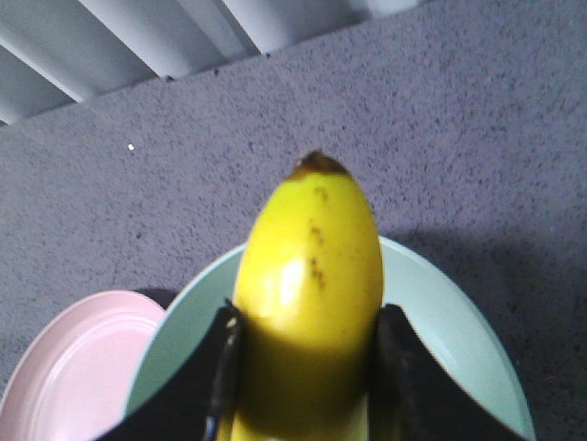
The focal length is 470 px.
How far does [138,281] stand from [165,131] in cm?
16.7

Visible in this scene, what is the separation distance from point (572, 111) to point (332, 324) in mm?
288

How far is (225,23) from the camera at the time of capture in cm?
46.6

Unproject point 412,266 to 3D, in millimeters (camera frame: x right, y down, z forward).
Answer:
(55, 21, 216)

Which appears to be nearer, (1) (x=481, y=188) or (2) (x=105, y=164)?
(1) (x=481, y=188)

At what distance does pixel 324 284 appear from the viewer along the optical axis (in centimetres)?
9.7

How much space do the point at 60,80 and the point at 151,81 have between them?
0.400ft

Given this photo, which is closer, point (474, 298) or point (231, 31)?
point (474, 298)

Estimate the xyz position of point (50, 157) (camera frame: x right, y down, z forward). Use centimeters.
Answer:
(-29.9, -7.8, 57.5)

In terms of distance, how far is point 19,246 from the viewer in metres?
0.522

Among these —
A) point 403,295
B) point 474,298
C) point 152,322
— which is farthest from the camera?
point 152,322

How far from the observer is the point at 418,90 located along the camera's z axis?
0.368 m

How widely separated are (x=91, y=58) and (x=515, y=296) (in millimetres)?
502

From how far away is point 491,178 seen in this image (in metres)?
0.312

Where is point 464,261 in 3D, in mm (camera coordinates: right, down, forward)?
(108, 26, 297)

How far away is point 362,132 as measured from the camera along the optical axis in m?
0.374

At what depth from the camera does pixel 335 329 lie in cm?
9.8

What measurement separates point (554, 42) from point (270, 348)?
340 millimetres

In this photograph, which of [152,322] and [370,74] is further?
[370,74]

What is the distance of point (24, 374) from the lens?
40.7cm

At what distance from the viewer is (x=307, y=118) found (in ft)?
1.336

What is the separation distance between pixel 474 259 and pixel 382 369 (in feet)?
0.738

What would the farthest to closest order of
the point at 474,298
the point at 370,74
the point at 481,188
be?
the point at 370,74 > the point at 481,188 > the point at 474,298
